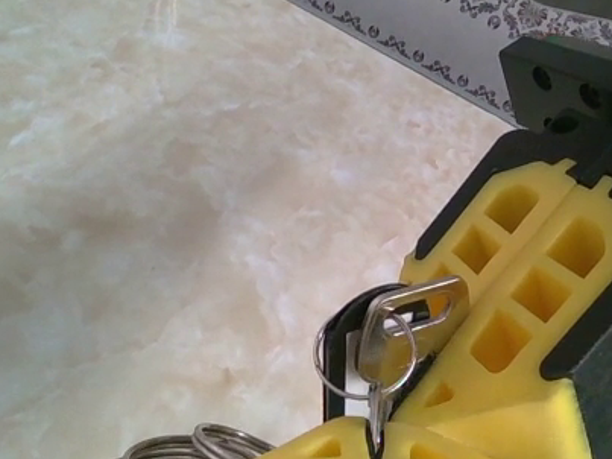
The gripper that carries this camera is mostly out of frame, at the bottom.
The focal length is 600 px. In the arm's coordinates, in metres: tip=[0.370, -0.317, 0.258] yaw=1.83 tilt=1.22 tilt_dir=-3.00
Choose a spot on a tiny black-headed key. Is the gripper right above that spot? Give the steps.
Tiny black-headed key: pixel (383, 341)
Where the gripper would land: below the picture
Offset right in the picture ≈ 0.001 m
Offset up in the picture ≈ 0.022 m
Picture right, in the arm's axes = (cos(yaw), sin(yaw)) = (cos(1.83), sin(1.83)) = (-0.256, 0.967)
Picture up, in the arm's axes = (-sin(yaw), cos(yaw)) = (-0.967, -0.256)
Move = offset right × picture right + offset up × picture up = 0.001 × (-0.256, 0.967) + 0.022 × (-0.967, -0.256) = (-0.022, -0.005) m
New position = tip + move = (0.370, -0.317) + (-0.022, -0.005) = (0.348, -0.322) m
Length of the move = √((-0.022)² + (-0.005)²) = 0.023 m
Lined up (within 0.02 m)? 0.023 ≥ 0.02, so no
